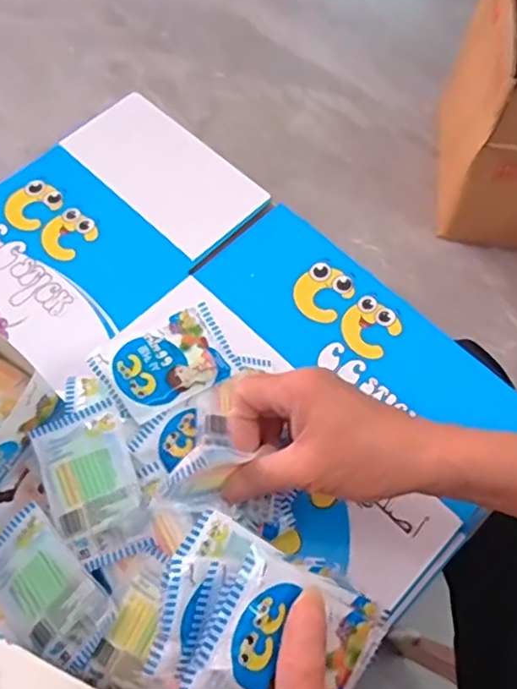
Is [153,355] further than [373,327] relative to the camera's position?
No

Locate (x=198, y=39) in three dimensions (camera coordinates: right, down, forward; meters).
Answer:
(-0.131, -0.673, 1.374)

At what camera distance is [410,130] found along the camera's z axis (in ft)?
4.248

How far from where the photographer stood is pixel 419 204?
1236 mm

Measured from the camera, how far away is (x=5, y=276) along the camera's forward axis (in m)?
0.543

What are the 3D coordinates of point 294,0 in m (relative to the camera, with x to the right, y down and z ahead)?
(0.088, -0.840, 1.518)

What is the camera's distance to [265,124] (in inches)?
50.83

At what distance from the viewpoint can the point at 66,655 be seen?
0.405 meters

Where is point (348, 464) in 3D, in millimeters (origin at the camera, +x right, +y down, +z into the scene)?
(52, 69, 366)

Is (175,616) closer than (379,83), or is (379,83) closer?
(175,616)

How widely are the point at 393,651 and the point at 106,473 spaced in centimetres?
66.6

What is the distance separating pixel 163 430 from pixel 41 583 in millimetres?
126

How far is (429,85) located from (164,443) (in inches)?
47.14

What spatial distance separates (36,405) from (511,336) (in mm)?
977

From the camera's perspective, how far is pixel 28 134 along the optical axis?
1259 millimetres

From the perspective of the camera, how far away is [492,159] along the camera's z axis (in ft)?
3.342

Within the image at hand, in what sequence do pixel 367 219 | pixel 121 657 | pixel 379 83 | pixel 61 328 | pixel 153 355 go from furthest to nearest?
pixel 379 83 → pixel 367 219 → pixel 61 328 → pixel 153 355 → pixel 121 657

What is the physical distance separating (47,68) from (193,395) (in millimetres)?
1134

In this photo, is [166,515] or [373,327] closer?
[166,515]

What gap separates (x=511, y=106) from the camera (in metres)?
0.924

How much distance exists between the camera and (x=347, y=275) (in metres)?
0.546

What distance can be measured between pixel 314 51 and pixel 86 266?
1.139 metres

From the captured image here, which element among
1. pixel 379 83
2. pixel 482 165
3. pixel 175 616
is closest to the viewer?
pixel 175 616
